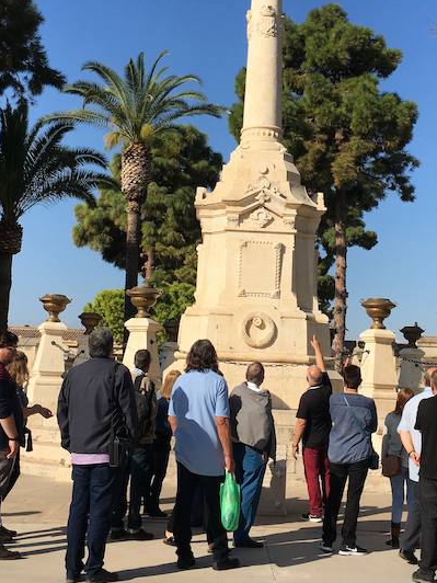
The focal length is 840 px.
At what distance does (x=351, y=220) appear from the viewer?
1427 inches

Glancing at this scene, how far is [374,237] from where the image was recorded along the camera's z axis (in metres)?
35.5

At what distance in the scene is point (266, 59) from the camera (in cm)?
1652

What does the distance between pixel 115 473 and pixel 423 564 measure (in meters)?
2.31

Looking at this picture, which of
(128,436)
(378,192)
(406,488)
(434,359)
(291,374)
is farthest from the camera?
(378,192)

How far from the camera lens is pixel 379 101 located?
33.5 meters

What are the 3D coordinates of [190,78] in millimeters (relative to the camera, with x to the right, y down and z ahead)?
(-1119, -8322, 32394)

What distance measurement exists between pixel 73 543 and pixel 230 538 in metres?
2.23

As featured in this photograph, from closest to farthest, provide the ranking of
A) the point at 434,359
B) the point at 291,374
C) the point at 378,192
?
the point at 291,374 < the point at 434,359 < the point at 378,192

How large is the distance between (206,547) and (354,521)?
127 centimetres

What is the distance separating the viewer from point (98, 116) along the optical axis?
103ft

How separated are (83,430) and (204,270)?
10.2 metres

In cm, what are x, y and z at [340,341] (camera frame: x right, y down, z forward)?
(461, 187, 3181)

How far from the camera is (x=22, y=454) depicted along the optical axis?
12.8 metres

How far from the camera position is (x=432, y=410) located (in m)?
6.28

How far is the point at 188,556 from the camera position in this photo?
6391 millimetres

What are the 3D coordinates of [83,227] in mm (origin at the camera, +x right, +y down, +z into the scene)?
(-6556, -3148, 41248)

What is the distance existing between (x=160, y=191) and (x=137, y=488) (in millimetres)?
32342

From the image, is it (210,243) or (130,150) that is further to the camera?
(130,150)

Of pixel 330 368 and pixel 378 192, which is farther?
pixel 378 192

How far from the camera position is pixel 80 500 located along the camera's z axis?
234 inches

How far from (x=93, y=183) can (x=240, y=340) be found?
15.2m

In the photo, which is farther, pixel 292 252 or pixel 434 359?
pixel 434 359
